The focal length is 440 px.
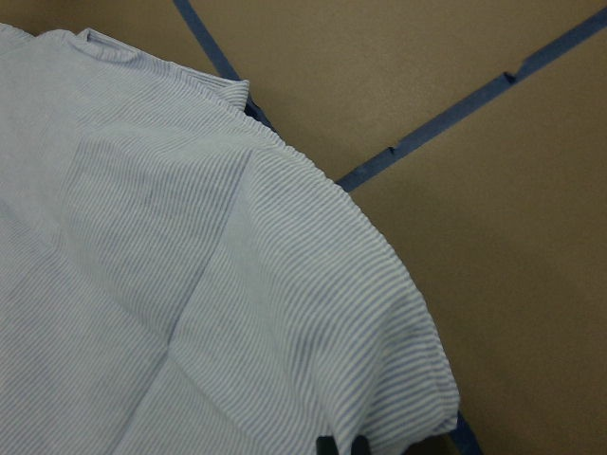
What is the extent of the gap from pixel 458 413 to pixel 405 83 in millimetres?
176

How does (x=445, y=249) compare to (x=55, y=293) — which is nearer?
(x=445, y=249)

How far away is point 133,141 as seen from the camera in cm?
23.7

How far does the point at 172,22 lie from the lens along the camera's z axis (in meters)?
0.323

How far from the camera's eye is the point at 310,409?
167 mm

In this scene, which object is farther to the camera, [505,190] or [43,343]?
[43,343]

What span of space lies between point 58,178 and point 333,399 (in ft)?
0.670

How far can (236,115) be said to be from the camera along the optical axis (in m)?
0.240

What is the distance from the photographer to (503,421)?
0.616ft

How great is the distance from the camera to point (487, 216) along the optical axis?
0.216m

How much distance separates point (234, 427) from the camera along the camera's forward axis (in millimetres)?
190

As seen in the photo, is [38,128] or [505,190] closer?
[505,190]

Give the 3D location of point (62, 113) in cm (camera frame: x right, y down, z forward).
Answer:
(-14.9, -6.9, 26.8)

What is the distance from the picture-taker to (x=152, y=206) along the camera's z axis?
225 millimetres

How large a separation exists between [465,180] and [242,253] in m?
0.119

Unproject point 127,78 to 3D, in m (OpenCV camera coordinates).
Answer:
(-0.113, -0.094, 0.279)

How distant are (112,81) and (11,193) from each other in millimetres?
98

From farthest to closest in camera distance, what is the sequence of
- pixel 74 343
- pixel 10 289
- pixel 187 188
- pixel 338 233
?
pixel 10 289, pixel 74 343, pixel 187 188, pixel 338 233

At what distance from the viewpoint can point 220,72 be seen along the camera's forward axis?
0.294 metres

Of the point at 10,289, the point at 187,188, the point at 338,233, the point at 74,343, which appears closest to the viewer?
the point at 338,233

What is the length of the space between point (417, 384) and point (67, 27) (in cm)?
37.3

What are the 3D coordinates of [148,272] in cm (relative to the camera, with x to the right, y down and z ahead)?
(-7.9, 2.4, 22.2)

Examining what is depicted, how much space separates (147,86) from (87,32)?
0.321 ft
